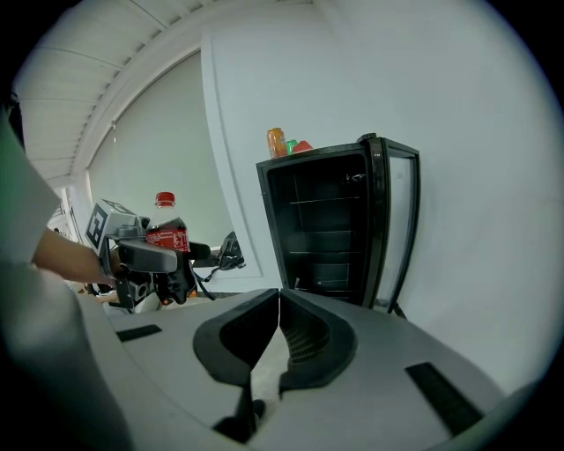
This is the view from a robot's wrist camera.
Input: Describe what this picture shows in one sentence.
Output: A fisheye view shows a black gripper over a pale surface, with a small open black fridge ahead and another gripper holding a red-capped bottle on the left.
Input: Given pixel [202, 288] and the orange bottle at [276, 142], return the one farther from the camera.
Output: pixel [202, 288]
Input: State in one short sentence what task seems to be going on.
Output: Grippers seem to be moving drinks to or from a small open fridge.
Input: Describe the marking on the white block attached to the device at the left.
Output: a black-and-white square marker pattern
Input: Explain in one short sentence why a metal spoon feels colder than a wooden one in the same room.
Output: Metal conducts heat away from your hand faster than wood does.
